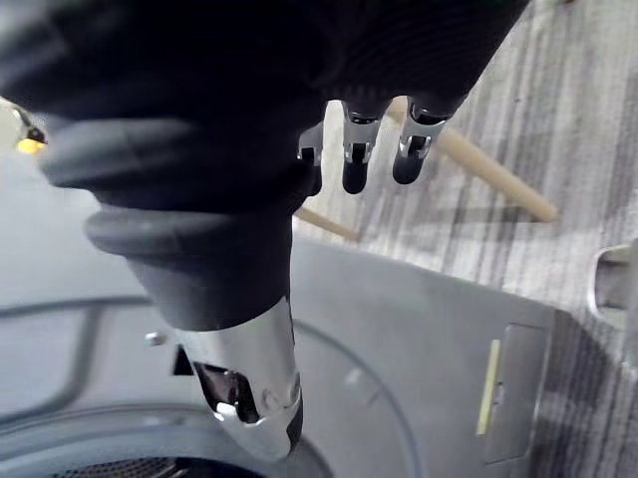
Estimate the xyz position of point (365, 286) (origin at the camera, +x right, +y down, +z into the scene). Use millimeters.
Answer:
(41, 28, 225)

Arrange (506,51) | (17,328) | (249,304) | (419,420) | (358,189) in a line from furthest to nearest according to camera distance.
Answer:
1. (506,51)
2. (419,420)
3. (358,189)
4. (17,328)
5. (249,304)

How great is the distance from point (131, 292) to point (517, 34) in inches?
26.51

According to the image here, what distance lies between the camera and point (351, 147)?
155 millimetres

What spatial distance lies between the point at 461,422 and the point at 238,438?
0.978ft

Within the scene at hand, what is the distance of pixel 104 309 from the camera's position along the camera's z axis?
0.143 metres

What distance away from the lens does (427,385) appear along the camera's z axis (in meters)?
0.261

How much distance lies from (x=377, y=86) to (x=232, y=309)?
0.177ft

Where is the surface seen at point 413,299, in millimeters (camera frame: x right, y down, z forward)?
(85, 42, 251)

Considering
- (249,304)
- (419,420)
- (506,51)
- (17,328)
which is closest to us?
(249,304)

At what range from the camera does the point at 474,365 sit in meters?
0.296

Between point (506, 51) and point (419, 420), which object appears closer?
point (419, 420)

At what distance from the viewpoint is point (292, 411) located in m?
0.069

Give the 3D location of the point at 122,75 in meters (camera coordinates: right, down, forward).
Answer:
(-0.023, -0.021, 0.037)

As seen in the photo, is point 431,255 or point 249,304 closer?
point 249,304

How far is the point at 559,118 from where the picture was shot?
41.9 centimetres

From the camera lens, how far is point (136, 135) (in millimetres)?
42

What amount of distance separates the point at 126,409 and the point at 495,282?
0.470 meters

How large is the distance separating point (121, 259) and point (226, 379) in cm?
11.4

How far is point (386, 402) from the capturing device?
23.7 cm

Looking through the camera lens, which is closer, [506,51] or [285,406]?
[285,406]

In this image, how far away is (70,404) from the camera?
0.464ft

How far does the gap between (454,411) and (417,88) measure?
0.305 metres
